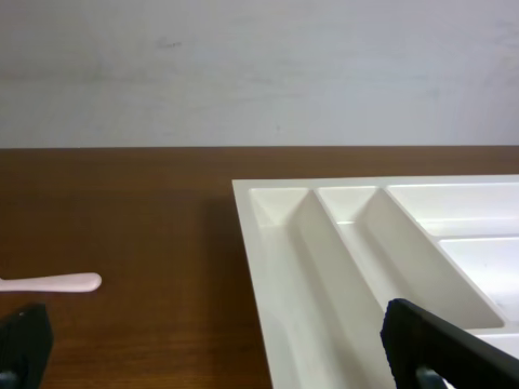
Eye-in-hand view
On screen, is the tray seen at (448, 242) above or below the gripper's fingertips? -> above
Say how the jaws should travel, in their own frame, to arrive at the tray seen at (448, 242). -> right by 21.8cm / down by 11.5cm / forward by 20.9cm
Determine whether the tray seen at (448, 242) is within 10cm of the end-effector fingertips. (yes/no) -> no
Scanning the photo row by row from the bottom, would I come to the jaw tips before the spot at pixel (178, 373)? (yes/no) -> no
